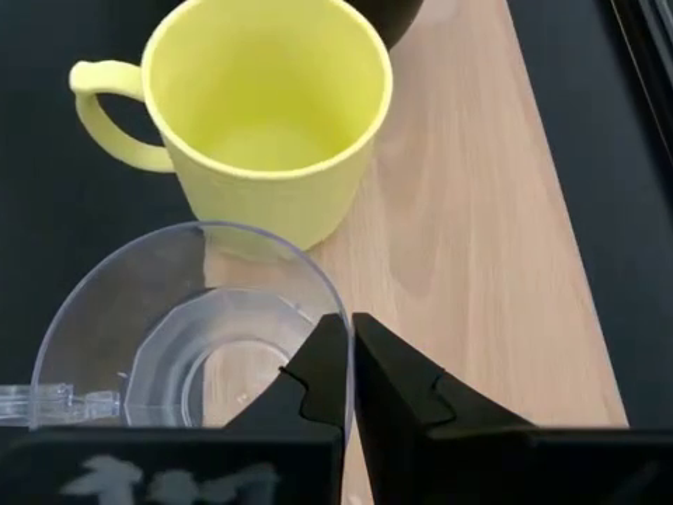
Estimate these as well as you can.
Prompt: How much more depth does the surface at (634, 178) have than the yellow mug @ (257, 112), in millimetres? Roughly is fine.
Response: 106 millimeters

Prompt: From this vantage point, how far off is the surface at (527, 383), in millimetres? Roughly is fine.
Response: 225 millimeters

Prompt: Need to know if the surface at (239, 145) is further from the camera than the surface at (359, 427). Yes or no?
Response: yes

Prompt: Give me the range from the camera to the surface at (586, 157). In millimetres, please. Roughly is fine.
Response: 335 millimeters

